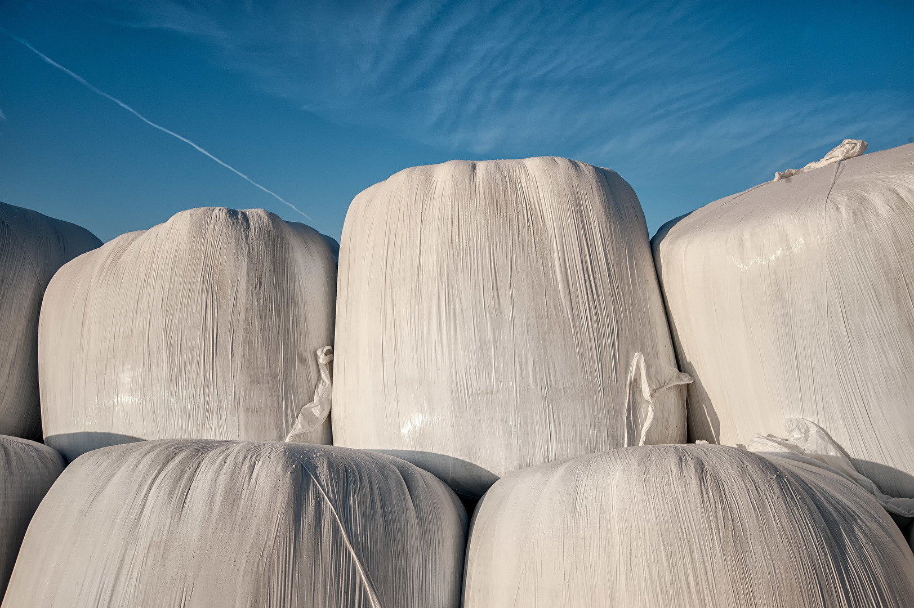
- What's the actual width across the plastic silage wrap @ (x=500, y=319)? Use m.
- approximately 1.25 m
